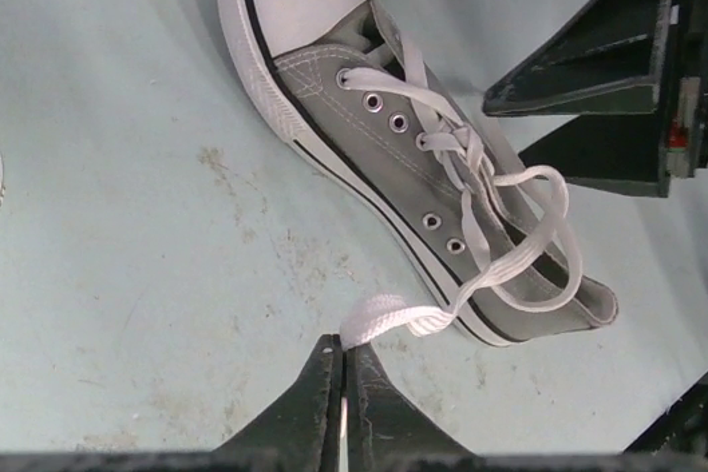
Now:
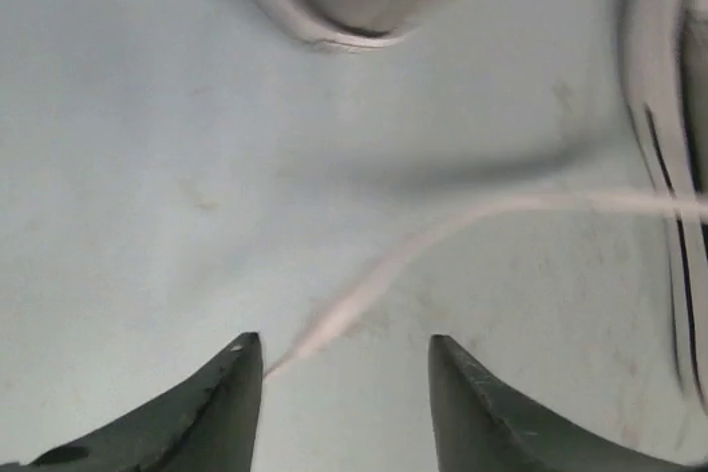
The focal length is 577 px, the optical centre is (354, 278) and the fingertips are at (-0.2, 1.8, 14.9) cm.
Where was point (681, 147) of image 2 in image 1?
[336, 158]
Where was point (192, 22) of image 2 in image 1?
out of view
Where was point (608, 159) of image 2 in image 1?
[286, 190]
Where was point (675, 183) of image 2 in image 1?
[353, 184]
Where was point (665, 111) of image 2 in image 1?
[306, 135]
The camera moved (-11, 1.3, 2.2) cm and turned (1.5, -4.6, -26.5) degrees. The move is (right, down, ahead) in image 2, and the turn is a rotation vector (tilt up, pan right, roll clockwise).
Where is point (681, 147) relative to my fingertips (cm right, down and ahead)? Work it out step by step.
Same point in image 1: (336, 158)
Lens distortion: small
With the camera's turn undone = (336, 158) rotated by (-1.5, 4.6, 26.5) degrees = (433, 188)
Disparity in x = 433 − 681 = -248 px
Pixels from centre = 433 − 354 = 79 px
Depth = (focal length × move right − pixels from centre × move ahead) / disparity = (577 × (-11) − 79 × 2.2) / (-248) = (-6347 − 173.8) / (-248) = -6520.8 / (-248) = 26.3 cm
Right of the camera ≈ 15.1 cm
Down from the camera ≈ -6.0 cm
From the fingertips = (right, down, depth) − fingertips = (15.1, -6.0, 26.3) − (-0.2, 1.8, 14.9) = (15.3, -7.8, 11.4) cm
Would closing now pinch that exact spot? no
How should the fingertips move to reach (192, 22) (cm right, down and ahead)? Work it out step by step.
Same point in image 1: out of view, so can't triangulate
Depth by eye ≈ 19.1 cm
Right of the camera = (x − centre x) × depth / focal length = (192 − 354) × 19.1 / 577 = -5.4 cm
Down from the camera = (y − centre y) × depth / focal length = (22 − 278) × 19.1 / 577 = -8.5 cm
From the fingertips = (right, down, depth) − fingertips = (-5.4, -8.5, 19.1) − (-0.2, 1.8, 14.9) = (-5.2, -10.3, 4.2) cm
Would closing now pinch that exact spot? no
